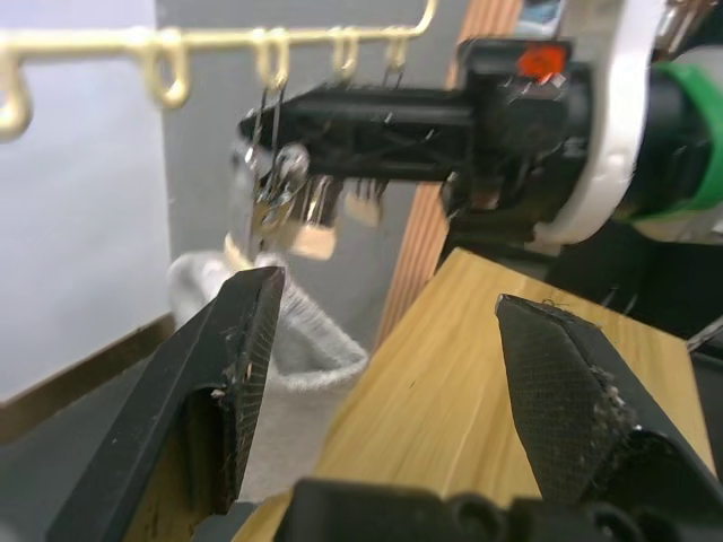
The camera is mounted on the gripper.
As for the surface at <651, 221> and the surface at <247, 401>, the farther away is the surface at <651, 221>.
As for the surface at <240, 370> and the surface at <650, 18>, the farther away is the surface at <650, 18>.
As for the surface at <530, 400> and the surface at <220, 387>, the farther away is the surface at <530, 400>.
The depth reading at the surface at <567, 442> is 7.3cm.
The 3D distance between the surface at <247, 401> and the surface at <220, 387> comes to 1.0cm.
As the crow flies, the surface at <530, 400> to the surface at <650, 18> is 9.9cm.
